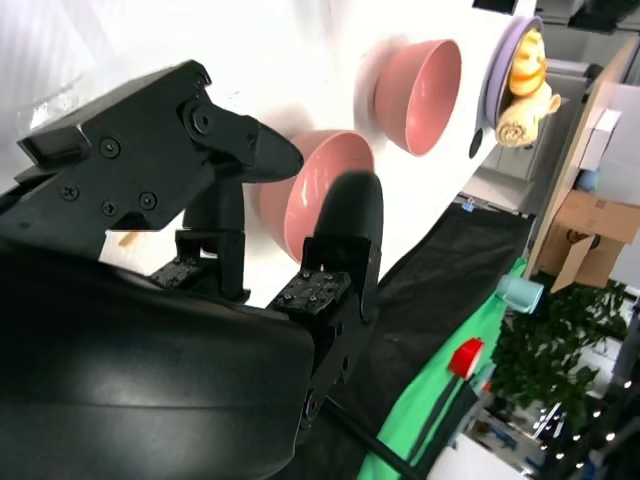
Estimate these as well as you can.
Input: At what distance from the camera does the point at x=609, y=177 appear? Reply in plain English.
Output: The range from the camera to the point at x=609, y=177 is 1.76 m.
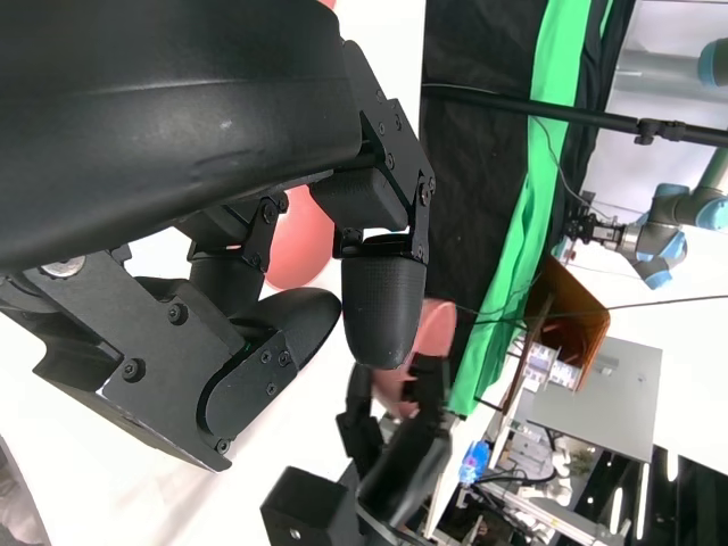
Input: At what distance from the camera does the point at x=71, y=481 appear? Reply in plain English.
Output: The range from the camera to the point at x=71, y=481 is 0.30 m.
